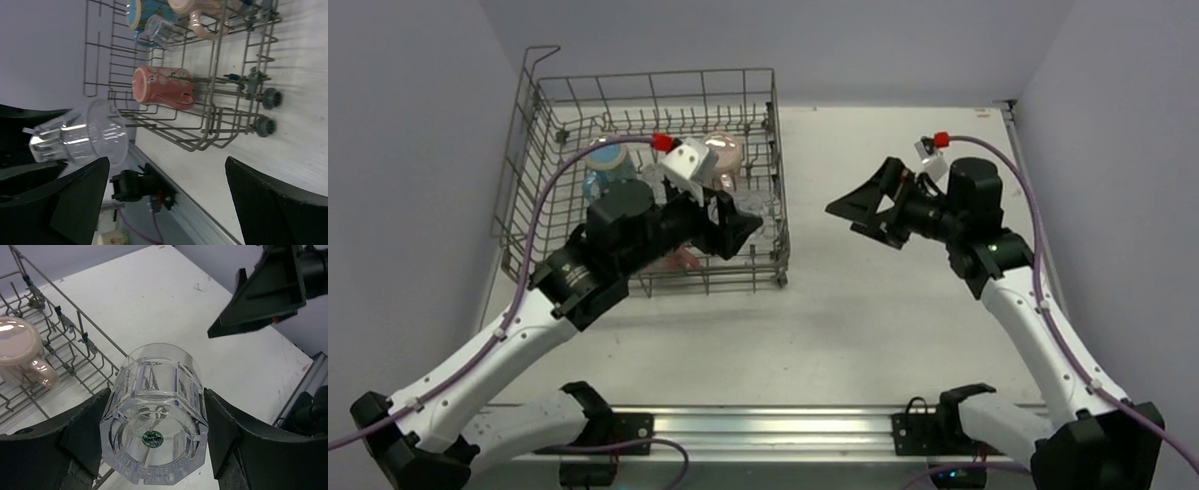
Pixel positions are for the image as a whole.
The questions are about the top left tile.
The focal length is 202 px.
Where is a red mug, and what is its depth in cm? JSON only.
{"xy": [161, 87], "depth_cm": 42.2}
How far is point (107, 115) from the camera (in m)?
0.24
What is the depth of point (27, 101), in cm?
65.4
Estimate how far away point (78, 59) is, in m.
0.69
